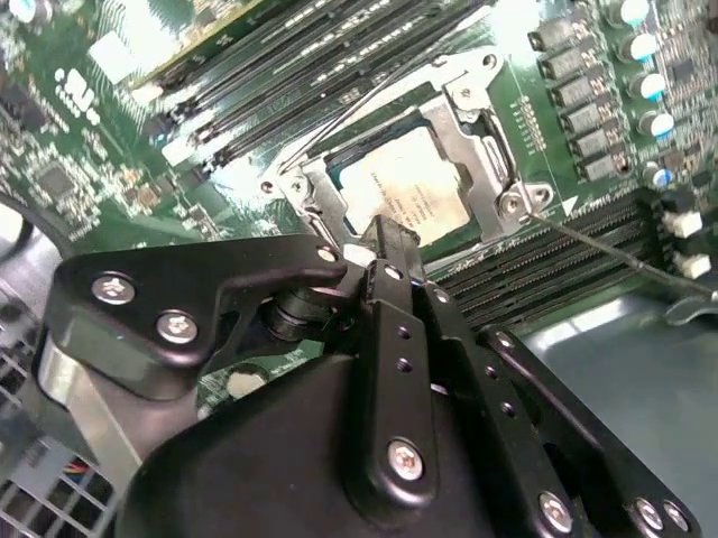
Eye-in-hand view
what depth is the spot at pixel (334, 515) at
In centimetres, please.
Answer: 6.0
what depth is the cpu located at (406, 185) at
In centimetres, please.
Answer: 17.0
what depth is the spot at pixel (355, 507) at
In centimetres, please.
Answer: 6.2
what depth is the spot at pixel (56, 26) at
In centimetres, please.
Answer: 15.4
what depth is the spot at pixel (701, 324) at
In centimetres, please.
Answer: 17.4
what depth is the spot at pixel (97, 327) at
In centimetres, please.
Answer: 6.6
